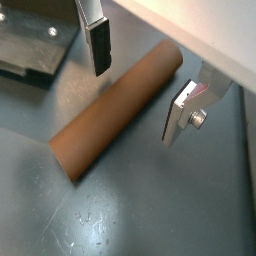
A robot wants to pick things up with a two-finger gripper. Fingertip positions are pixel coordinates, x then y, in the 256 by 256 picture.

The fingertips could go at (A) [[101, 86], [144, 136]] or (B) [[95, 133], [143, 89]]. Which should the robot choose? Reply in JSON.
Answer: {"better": "A", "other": "too_narrow"}

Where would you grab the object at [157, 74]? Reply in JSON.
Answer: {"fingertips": [[109, 84], [145, 125]]}

